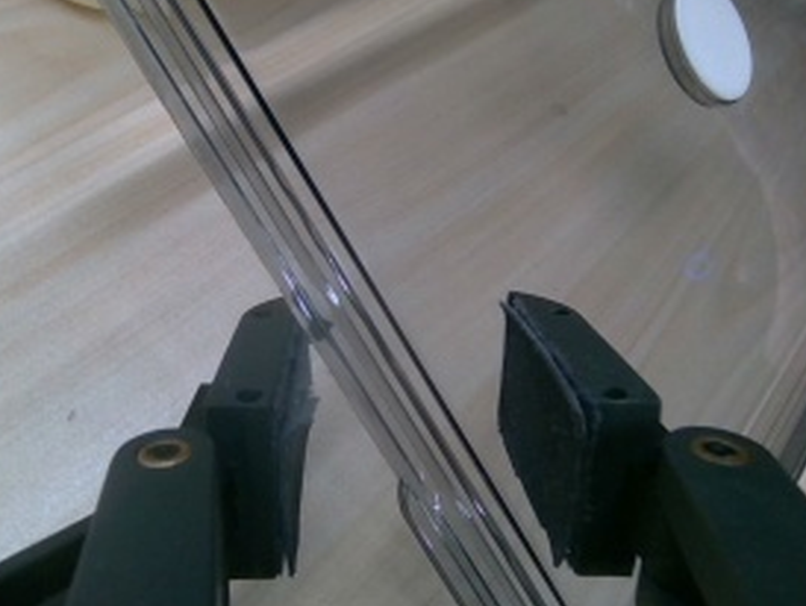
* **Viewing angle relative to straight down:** 35 deg
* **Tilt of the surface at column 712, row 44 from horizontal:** 5 deg
